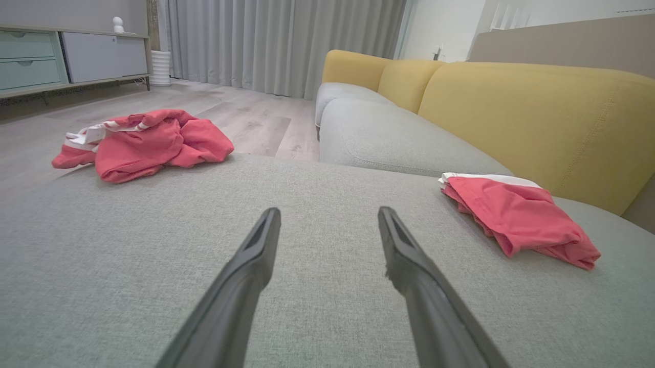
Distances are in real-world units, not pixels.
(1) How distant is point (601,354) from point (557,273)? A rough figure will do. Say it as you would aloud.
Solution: nine centimetres
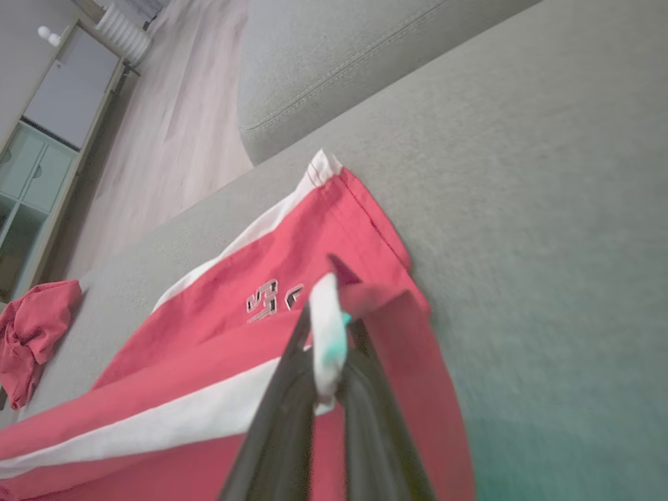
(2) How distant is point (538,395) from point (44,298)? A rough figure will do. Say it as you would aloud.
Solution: fifty-nine centimetres
